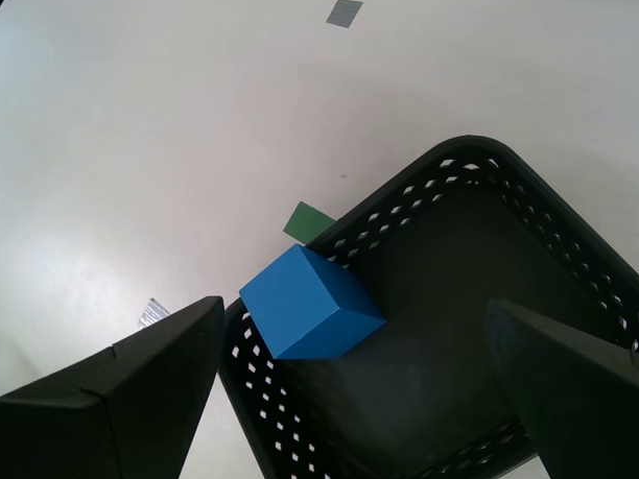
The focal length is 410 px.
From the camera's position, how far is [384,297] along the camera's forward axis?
259 millimetres

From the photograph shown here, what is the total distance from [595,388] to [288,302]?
0.149m

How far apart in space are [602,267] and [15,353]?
486 mm

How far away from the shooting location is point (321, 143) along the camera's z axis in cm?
30.1

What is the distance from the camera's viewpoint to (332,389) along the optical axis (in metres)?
0.261

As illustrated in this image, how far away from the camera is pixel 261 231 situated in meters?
0.306

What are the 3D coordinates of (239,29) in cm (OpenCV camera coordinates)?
(-7.2, -18.8, 36.2)

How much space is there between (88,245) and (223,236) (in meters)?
0.158

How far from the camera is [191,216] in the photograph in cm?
33.8

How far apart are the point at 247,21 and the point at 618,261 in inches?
13.30

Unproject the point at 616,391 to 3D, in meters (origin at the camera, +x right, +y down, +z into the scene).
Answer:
(0.048, 0.025, 0.064)

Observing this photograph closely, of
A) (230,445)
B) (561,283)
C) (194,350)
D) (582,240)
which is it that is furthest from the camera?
(230,445)

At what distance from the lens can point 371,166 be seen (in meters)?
0.280

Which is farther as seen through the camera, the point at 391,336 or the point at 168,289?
the point at 168,289

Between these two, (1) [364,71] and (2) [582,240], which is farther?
(1) [364,71]

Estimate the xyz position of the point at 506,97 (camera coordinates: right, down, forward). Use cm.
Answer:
(11.7, -8.9, 25.0)

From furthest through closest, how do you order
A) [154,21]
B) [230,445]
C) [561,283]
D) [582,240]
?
1. [154,21]
2. [230,445]
3. [561,283]
4. [582,240]

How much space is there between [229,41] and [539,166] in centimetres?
28.2

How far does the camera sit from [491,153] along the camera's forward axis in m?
0.207

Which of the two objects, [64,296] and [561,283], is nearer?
[561,283]

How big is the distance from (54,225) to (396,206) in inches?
14.16

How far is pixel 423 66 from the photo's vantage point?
28.0 centimetres

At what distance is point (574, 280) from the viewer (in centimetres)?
21.9
